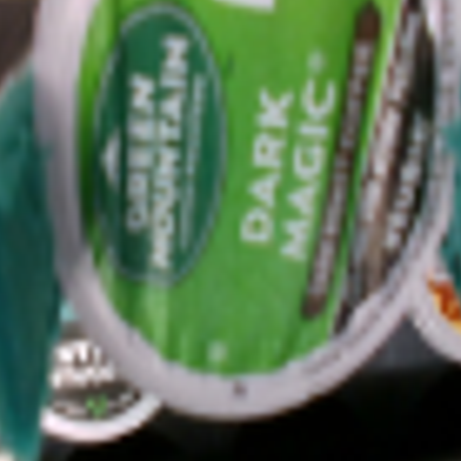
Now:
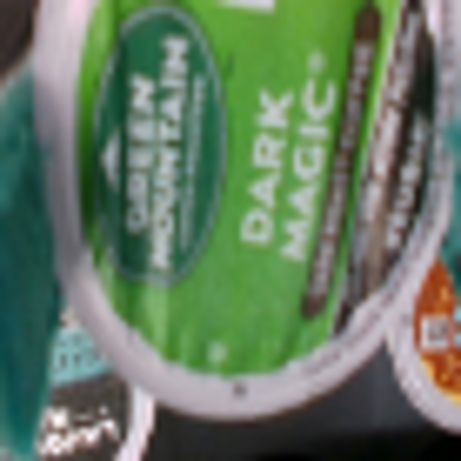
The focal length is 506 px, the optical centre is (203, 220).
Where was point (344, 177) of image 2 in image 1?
moved
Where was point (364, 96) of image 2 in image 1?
moved
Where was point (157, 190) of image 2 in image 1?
moved
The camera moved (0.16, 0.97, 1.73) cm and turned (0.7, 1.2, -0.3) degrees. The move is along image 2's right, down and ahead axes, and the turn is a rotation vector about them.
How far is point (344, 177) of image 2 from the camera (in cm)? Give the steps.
Same point in image 1: it moved, so can't triangulate
Depth by eye ~ 9.7 cm
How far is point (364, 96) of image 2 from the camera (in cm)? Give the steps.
Same point in image 1: it moved, so can't triangulate
Depth by eye ~ 9.1 cm
